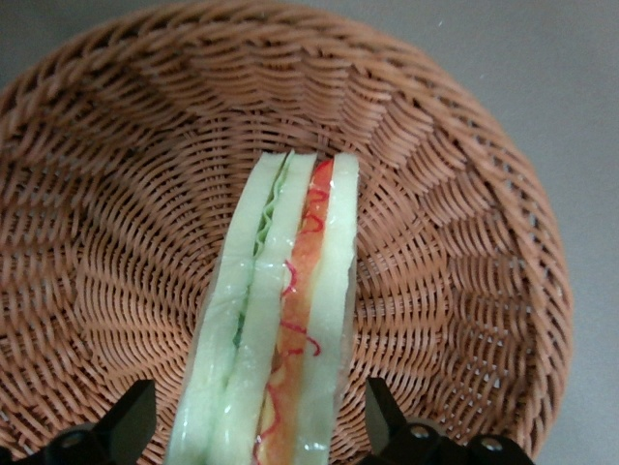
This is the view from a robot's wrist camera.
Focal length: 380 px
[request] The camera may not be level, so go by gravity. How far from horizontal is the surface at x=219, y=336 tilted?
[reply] 36 deg
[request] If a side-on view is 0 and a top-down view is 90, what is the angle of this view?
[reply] 78 deg
